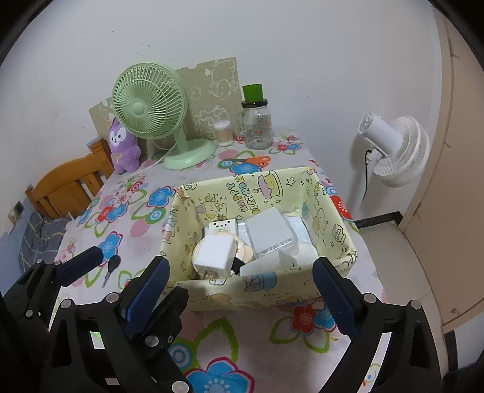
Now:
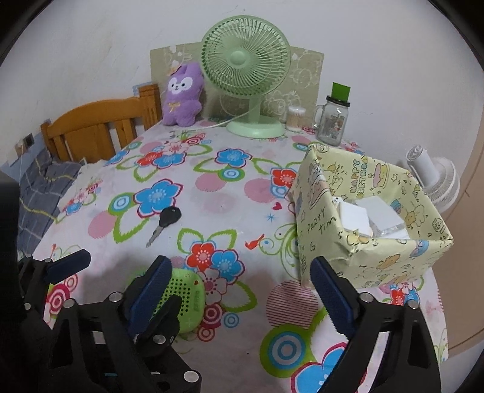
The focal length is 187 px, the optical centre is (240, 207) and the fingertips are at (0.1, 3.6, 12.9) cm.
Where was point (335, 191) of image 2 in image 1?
[225, 216]
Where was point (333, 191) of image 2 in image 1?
[221, 218]
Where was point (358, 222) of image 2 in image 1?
[215, 256]
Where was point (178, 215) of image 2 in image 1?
[118, 261]
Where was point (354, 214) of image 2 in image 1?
[214, 248]
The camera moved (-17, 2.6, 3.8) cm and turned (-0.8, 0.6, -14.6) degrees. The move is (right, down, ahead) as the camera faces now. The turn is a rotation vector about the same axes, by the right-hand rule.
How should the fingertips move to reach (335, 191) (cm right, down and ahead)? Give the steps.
Same point in image 1: (225, 216)
Lens distortion: too large to triangulate
Depth ~ 25.4 cm
Right of the camera ~ 14.1 cm
Down from the camera ~ -2.3 cm
From the fingertips = (right, down, depth) - fingertips = (14.1, -2.3, 25.4) - (0.1, 3.6, 12.9) = (14.0, -5.9, 12.5) cm
Between the fingers? no
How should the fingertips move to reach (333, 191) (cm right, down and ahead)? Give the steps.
Same point in image 1: (221, 218)
Lens distortion: too large to triangulate
Depth ~ 25.4 cm
Right of the camera ~ 13.8 cm
Down from the camera ~ -2.3 cm
From the fingertips = (right, down, depth) - fingertips = (13.8, -2.3, 25.4) - (0.1, 3.6, 12.9) = (13.7, -5.9, 12.5) cm
Between the fingers? no
